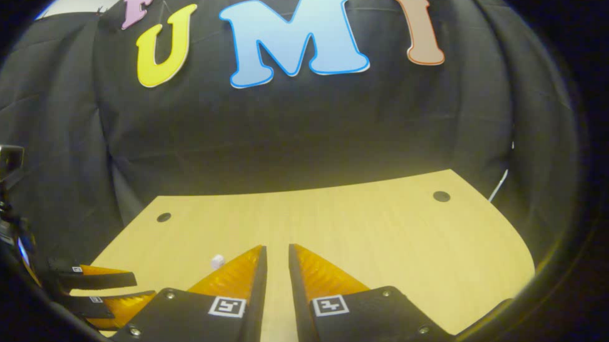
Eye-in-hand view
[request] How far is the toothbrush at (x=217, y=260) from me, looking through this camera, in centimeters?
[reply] The depth is 35.4 centimeters.
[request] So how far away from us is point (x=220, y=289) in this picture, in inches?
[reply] Its depth is about 3.2 inches.
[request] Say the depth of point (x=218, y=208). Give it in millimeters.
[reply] 576 millimeters.
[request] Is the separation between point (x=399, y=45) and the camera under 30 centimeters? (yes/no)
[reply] no
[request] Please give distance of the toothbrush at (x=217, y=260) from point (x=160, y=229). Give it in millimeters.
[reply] I get 276 millimeters.
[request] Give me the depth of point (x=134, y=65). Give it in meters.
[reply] Estimated at 0.422 meters.
